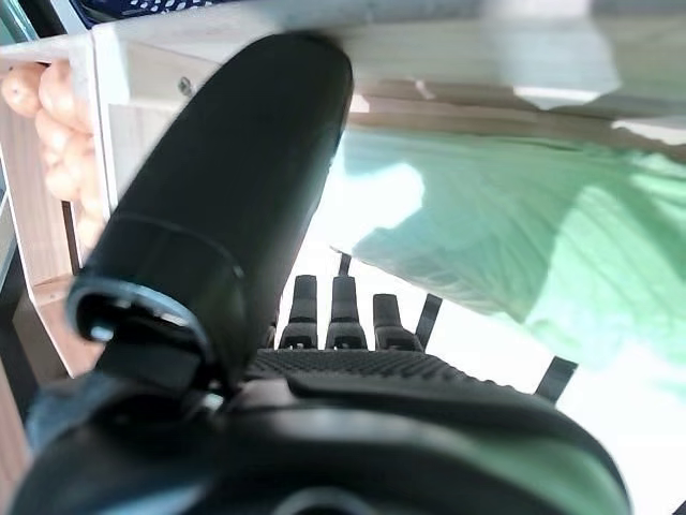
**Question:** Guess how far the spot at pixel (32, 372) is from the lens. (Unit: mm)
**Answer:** It's roughly 418 millimeters from the lens.

